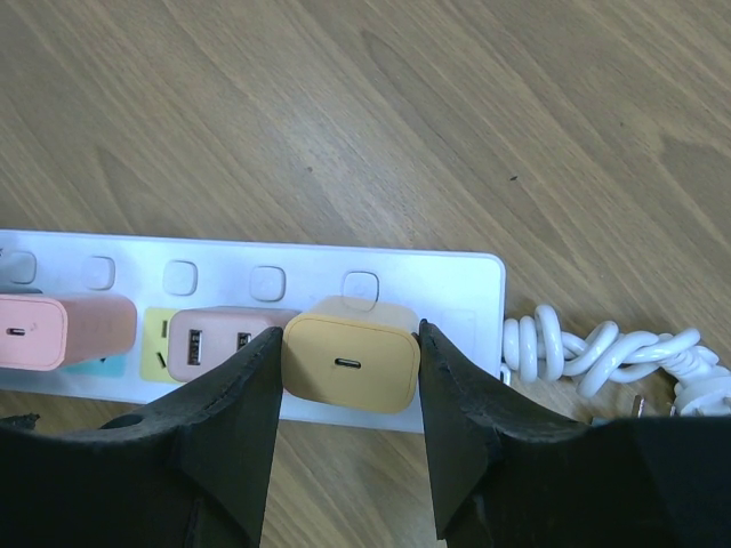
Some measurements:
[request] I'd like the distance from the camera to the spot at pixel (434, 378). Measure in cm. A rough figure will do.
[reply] 10
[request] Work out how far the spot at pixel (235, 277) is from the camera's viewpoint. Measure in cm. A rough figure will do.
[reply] 20
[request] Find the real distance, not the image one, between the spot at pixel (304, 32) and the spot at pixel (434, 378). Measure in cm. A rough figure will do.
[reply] 21
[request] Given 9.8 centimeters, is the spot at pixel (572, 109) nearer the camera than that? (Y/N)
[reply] N
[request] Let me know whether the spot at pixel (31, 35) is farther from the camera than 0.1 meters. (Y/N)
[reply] Y
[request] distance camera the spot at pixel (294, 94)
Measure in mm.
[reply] 234
